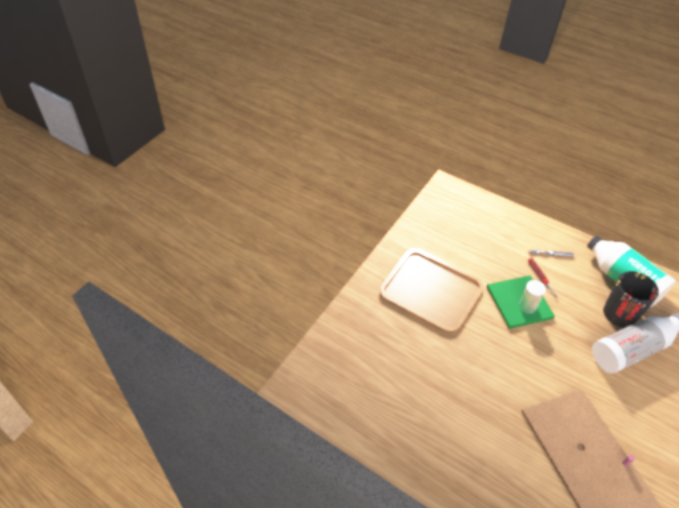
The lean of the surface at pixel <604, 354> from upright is 1 deg.
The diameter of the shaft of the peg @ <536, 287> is 3.2 centimeters.
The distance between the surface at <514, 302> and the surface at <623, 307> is 18.1 centimeters.
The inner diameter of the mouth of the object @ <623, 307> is 6.2 centimeters.
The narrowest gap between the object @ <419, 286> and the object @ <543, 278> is 11.2 centimeters.
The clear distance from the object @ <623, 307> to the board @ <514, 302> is 9.3 centimeters.
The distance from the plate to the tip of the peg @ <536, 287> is 5.8 centimeters.
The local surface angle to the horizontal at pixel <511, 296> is 1 deg.
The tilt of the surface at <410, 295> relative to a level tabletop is 1 deg.
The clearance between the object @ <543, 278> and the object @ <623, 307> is 8.2 centimeters.
